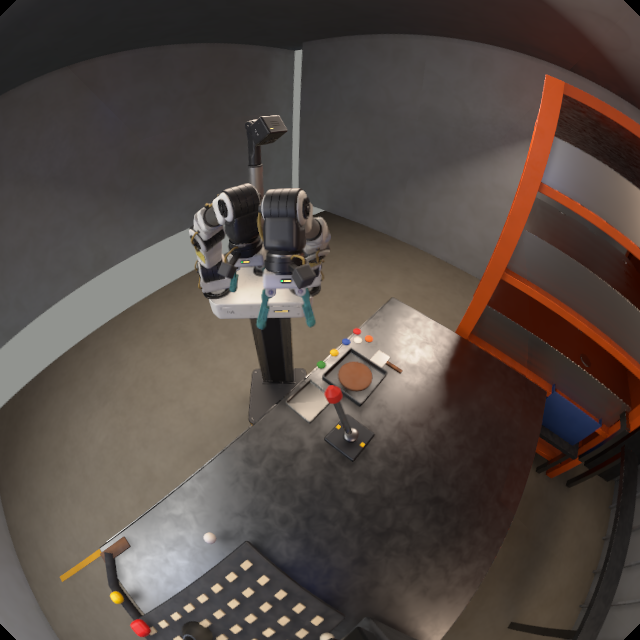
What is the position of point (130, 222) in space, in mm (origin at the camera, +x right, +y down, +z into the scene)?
(-2929, -1507, 3189)

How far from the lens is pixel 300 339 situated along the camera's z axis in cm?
246.2

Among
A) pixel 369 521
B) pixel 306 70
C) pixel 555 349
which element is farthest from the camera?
pixel 306 70

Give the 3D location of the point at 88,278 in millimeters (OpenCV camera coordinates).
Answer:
(-3599, -645, 2995)

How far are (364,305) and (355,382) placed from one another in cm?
177.4

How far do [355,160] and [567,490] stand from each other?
5.016 m

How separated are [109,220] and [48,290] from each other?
1449 millimetres

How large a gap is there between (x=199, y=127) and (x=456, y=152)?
3835 mm

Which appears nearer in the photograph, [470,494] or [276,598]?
[276,598]

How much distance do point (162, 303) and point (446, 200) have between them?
388.7 centimetres

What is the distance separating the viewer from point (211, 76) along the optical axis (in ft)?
8.810

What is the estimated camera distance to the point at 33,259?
2.075m

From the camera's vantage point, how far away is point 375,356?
50.44 inches

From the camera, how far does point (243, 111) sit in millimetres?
3527

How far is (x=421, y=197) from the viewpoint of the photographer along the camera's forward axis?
11.010 feet

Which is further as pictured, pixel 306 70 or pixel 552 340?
pixel 306 70

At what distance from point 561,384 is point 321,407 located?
1.583 meters

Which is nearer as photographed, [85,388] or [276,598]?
[276,598]

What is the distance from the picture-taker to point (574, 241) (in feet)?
3.629

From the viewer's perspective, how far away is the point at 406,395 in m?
1.137

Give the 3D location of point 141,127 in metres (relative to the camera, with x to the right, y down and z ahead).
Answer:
(-2.545, -2.745, 2.471)

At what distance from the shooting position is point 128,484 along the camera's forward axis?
4.413ft

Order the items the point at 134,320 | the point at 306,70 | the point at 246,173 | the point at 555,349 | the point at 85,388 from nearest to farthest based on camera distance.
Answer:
the point at 555,349 < the point at 85,388 < the point at 134,320 < the point at 306,70 < the point at 246,173
